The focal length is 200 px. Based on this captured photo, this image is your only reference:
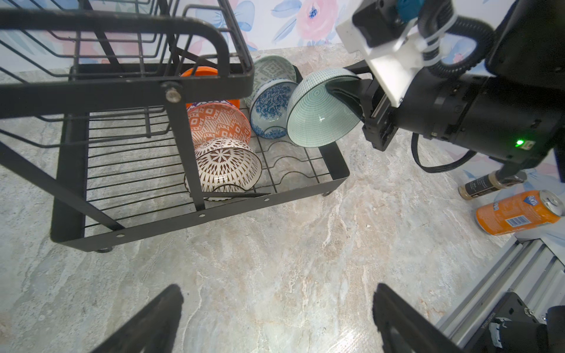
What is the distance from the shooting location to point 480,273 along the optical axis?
40.9 centimetres

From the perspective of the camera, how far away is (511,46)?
13.4 cm

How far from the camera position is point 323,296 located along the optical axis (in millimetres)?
318

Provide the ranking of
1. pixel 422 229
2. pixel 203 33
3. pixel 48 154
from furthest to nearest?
1. pixel 422 229
2. pixel 48 154
3. pixel 203 33

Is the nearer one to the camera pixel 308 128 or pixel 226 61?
pixel 226 61

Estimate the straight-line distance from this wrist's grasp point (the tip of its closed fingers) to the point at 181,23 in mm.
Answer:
131

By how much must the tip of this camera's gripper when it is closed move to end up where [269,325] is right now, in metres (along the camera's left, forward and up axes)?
(0.010, 0.191, -0.145)

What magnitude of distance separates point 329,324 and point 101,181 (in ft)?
1.368

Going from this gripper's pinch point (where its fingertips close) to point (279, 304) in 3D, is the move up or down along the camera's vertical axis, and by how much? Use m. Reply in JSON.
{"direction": "down", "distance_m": 0.124}

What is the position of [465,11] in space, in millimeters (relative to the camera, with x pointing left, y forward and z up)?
(-465, 489, 393)

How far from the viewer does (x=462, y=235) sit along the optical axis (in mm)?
440

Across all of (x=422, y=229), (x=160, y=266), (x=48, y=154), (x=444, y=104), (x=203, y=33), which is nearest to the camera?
(x=203, y=33)

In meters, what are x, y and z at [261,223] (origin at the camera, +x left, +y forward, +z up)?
(0.028, 0.348, -0.070)

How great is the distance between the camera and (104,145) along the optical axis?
0.342 metres

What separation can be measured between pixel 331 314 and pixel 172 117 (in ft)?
1.097

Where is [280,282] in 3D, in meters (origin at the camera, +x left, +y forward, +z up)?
(-0.004, 0.313, -0.151)

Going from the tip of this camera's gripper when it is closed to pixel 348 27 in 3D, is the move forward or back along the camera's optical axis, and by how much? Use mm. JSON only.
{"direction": "forward", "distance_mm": 60}

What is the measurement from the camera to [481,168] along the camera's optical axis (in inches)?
21.50

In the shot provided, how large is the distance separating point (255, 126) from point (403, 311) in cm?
36.3

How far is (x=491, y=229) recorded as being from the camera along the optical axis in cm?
43.9

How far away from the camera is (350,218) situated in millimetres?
394

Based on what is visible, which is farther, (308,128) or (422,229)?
(422,229)

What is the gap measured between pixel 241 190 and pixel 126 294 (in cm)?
20.5

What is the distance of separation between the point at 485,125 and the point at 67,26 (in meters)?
0.271

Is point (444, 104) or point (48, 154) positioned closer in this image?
point (444, 104)

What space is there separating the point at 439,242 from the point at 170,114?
20.91 inches

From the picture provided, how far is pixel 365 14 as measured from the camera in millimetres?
143
